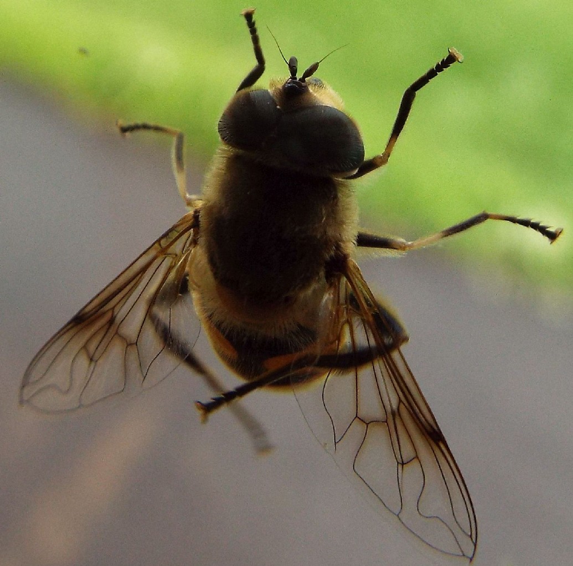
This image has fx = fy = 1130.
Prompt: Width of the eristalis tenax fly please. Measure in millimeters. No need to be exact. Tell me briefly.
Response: Just about 17 mm.

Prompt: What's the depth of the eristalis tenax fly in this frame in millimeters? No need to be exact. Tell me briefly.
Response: Close to 37 mm.

